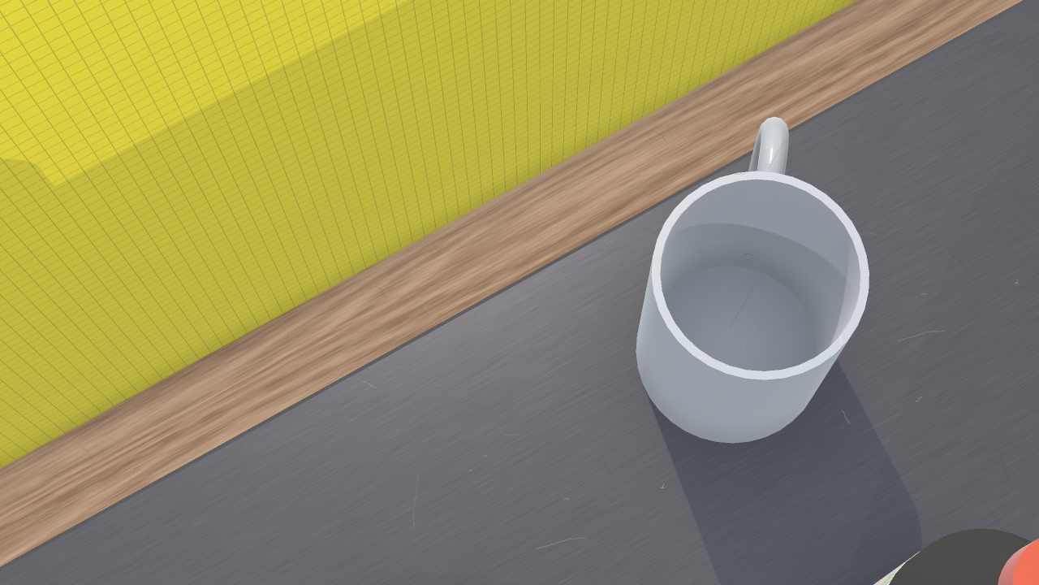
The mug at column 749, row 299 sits seventy-four centimetres from the camera.
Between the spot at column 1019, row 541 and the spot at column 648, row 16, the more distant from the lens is the spot at column 648, row 16.
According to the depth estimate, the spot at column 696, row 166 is one hundred fifty-eight centimetres from the camera.
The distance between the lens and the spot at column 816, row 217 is sixty-six centimetres.
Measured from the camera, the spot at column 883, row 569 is seventy-two centimetres away.
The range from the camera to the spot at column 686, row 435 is seventy-three centimetres.
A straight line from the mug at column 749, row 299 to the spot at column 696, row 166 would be eighty-five centimetres long.
